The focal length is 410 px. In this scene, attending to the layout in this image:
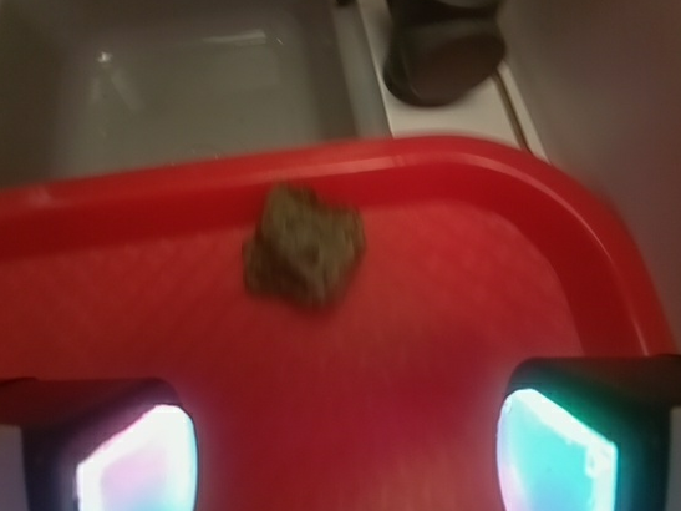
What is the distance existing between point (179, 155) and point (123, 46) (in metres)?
0.08

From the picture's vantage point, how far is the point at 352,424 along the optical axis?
0.12 meters

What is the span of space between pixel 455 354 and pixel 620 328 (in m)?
0.05

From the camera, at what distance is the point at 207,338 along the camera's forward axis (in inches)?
4.86

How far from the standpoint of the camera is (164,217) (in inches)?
5.05

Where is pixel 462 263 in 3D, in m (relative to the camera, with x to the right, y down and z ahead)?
(0.040, 0.003, 0.134)

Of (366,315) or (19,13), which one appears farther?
(19,13)

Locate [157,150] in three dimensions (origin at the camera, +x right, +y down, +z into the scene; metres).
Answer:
(-0.096, -0.055, 0.209)

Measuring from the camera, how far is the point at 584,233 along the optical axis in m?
0.13

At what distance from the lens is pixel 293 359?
0.403ft

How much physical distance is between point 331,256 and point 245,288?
0.04m

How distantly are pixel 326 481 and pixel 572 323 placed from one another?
0.09 meters

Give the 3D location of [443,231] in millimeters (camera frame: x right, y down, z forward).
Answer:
(34, -8, 137)

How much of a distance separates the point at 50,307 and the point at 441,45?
0.15 m

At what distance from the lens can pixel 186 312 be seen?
0.13 m

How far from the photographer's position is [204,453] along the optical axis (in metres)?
0.11

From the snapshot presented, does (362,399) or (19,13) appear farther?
(19,13)

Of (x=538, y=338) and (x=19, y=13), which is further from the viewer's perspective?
(x=19, y=13)

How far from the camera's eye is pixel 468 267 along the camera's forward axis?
0.13 meters

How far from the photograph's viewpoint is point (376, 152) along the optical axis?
5.11 inches

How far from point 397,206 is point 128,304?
0.301 ft
